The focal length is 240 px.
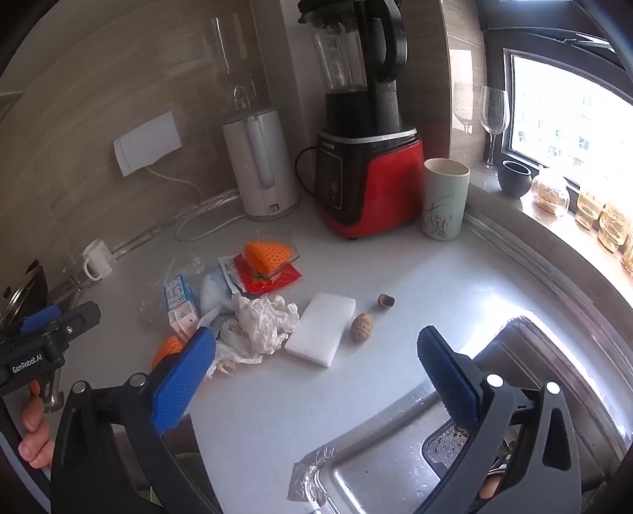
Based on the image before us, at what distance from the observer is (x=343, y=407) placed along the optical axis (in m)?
0.244

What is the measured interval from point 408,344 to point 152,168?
0.736m

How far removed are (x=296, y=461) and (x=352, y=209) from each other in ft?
1.278

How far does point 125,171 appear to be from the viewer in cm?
46.7

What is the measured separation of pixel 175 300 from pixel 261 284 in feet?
0.474

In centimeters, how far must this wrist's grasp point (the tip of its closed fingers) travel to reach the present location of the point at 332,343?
17.6

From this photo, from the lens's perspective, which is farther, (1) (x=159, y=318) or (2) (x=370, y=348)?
(1) (x=159, y=318)

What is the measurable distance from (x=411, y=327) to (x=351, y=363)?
96 millimetres

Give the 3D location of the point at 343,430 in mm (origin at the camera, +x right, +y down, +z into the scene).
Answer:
(31, 191, 223)

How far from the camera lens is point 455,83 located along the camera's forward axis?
31.0 cm

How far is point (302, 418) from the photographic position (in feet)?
0.791

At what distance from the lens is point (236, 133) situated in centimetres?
43.5

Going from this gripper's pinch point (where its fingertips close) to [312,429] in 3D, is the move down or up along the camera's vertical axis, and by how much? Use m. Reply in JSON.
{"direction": "down", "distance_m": 0.156}

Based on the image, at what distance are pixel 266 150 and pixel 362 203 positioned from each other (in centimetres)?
21.0

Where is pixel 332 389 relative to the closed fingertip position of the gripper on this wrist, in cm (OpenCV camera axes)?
(1.9, 11.9, 13.5)

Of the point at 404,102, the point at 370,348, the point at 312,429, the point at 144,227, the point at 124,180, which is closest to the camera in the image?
the point at 312,429

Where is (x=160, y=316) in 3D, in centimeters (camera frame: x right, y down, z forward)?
(-29.9, 10.9, 39.1)

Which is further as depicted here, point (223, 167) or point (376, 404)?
point (223, 167)

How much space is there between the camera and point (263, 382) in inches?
11.08

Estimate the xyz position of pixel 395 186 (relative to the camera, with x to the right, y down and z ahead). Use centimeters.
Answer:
(14.4, -13.3, 40.8)

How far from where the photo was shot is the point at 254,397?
0.267 metres

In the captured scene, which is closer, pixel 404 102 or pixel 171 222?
pixel 404 102

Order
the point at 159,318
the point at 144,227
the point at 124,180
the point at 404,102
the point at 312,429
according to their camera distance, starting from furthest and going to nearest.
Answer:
the point at 144,227 → the point at 124,180 → the point at 404,102 → the point at 159,318 → the point at 312,429

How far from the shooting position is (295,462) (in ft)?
0.654

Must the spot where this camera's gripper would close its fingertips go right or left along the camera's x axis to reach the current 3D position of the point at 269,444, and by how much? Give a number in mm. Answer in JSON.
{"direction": "left", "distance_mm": 54}

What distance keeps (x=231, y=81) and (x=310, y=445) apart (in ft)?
2.616

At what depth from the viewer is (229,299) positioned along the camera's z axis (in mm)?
374
